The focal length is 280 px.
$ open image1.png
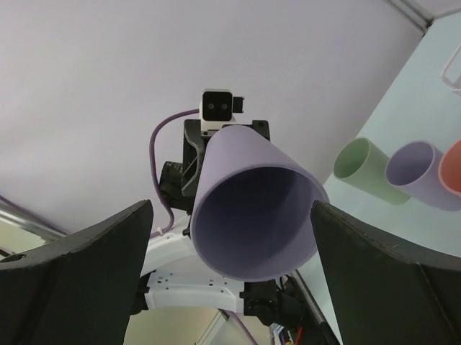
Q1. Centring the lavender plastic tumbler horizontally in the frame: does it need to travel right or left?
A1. left

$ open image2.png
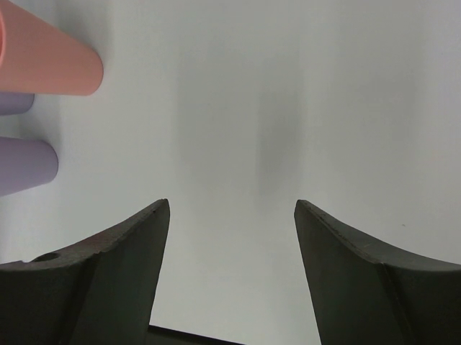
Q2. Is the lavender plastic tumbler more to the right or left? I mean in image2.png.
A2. left

